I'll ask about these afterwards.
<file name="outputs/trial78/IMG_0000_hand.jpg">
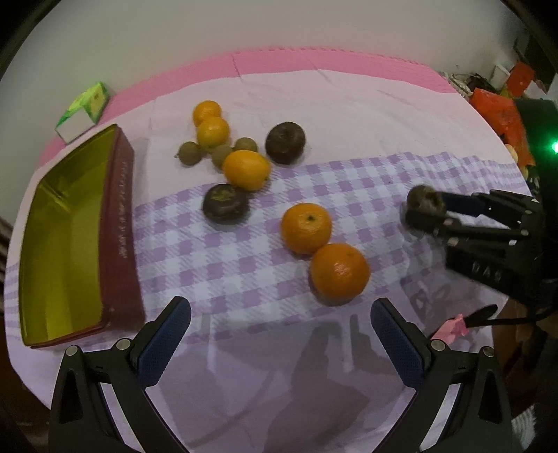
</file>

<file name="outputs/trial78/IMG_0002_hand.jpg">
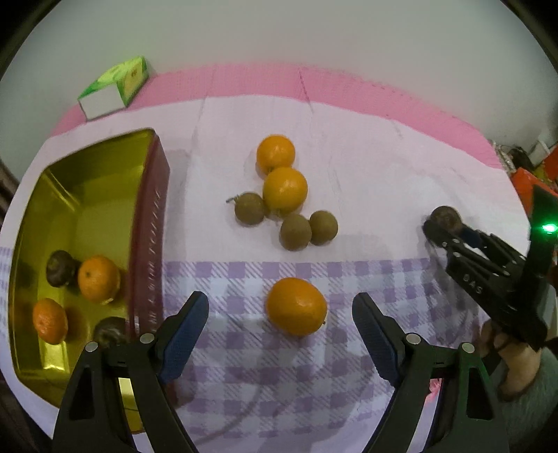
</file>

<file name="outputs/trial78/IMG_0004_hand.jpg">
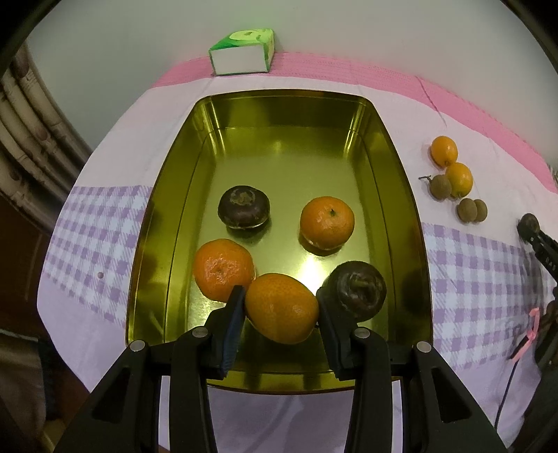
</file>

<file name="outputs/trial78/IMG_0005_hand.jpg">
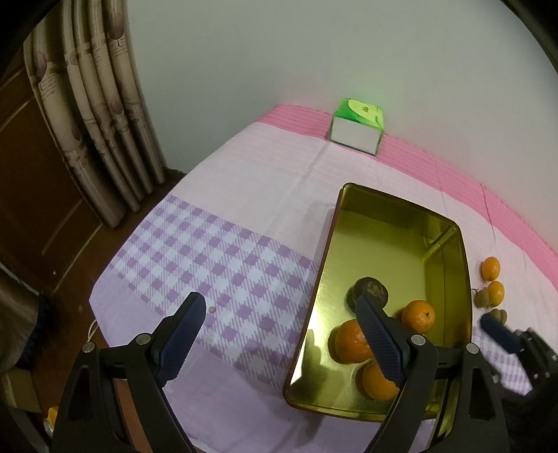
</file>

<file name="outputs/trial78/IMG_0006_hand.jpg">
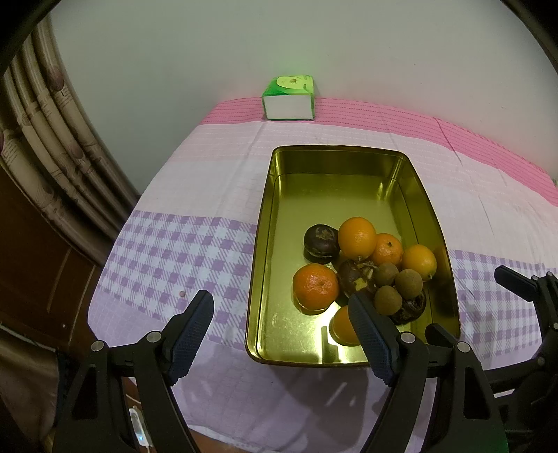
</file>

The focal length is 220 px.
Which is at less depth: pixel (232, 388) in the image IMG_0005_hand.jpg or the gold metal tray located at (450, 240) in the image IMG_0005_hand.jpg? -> pixel (232, 388) in the image IMG_0005_hand.jpg
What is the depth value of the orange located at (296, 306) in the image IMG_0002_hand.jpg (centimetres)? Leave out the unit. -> 12.1
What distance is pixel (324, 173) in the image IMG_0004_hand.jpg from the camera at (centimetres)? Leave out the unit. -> 18.8
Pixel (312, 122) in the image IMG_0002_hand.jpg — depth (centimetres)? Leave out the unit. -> 24.9
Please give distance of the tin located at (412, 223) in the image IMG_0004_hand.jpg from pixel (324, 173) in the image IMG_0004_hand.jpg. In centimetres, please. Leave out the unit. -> 9.5
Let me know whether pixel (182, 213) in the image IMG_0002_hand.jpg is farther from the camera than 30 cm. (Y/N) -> N
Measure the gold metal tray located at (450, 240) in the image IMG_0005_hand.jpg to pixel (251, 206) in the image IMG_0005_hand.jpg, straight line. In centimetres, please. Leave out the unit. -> 27.4
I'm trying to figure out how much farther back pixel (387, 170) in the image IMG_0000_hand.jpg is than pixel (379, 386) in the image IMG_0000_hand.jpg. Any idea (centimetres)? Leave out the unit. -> 8.4
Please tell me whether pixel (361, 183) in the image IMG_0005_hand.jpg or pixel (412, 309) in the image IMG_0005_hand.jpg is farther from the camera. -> pixel (361, 183) in the image IMG_0005_hand.jpg
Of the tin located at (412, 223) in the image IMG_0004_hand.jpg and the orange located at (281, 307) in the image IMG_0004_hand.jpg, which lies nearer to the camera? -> orange
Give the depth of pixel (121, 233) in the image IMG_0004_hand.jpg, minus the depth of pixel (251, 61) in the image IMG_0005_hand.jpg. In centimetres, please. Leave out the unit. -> -24.3
